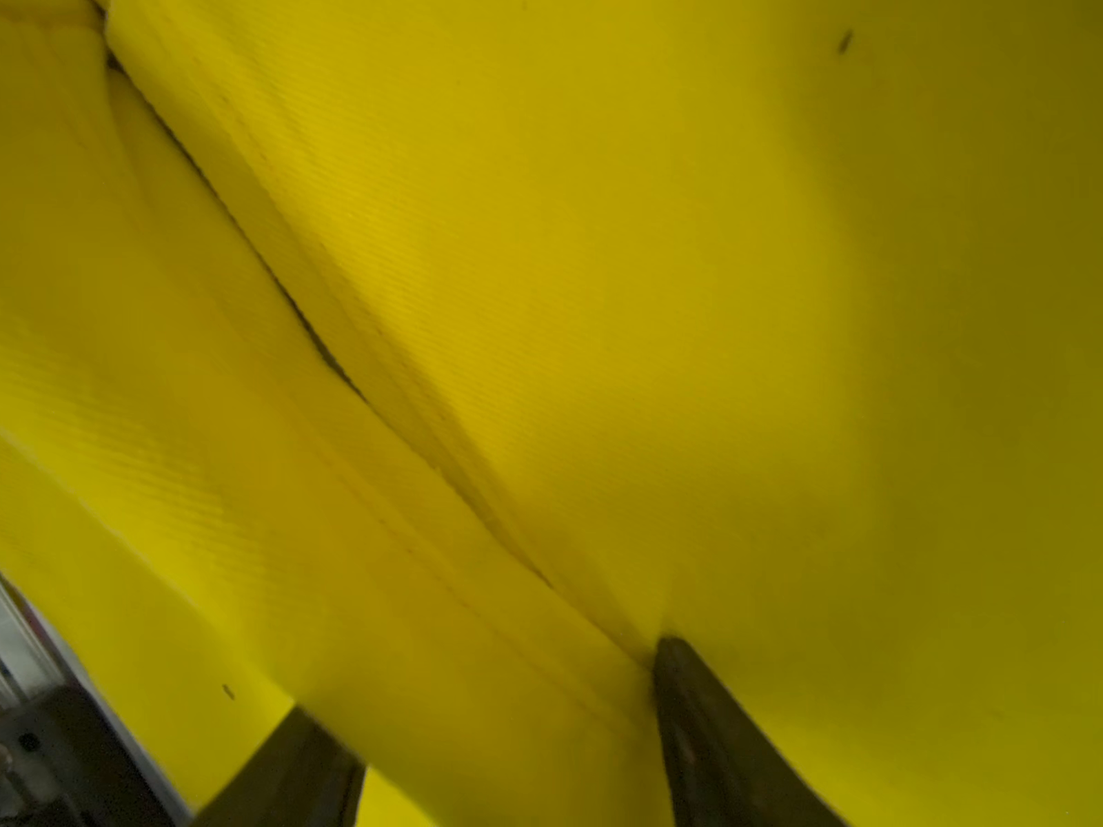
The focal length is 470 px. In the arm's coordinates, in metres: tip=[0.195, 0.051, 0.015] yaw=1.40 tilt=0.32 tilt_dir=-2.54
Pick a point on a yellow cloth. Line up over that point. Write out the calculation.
Yellow cloth: at (715, 273)
Going straight down, the gripper lands at: (508, 647)
Error right in the picture ~ 0.035 m
Error up in the picture ~ 0.074 m
Picture right, in the arm's axes = (cos(yaw), sin(yaw)) = (cos(1.40), sin(1.40)) = (0.170, 0.985)
Picture up, in the arm's axes = (-sin(yaw), cos(yaw)) = (-0.985, 0.170)
Move = error right * picture right + error up * picture up = 0.035 * (0.170, 0.985) + 0.074 * (-0.985, 0.170) = (-0.067, 0.047) m
Goal = tip + move = (0.195, 0.051) + (-0.067, 0.047) = (0.128, 0.098) m
Length of the move = sqrt((-0.067)**2 + 0.047**2) = 0.082 m
Lined up already (within 0.02 m)? 0.082 >= 0.02, so no
